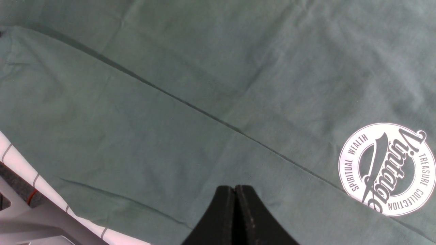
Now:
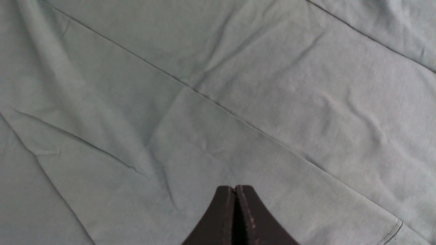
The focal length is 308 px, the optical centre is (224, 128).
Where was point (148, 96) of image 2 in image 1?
out of view
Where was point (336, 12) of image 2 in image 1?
out of view
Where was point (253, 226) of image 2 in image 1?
on the gripper
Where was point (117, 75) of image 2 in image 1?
out of view
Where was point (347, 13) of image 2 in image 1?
out of view
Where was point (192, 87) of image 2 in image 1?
out of view
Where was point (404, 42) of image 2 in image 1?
out of view
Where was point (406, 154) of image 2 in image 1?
out of view
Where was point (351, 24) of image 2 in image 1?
out of view
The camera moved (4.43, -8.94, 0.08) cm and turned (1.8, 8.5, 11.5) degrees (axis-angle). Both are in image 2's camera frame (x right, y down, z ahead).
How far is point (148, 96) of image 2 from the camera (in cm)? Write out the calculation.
Match in image 1: out of view, so can't triangulate
Depth by eye ~ 32.4 cm
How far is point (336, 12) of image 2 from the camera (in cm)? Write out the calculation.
Match in image 1: out of view, so can't triangulate
Depth by eye ~ 33.1 cm
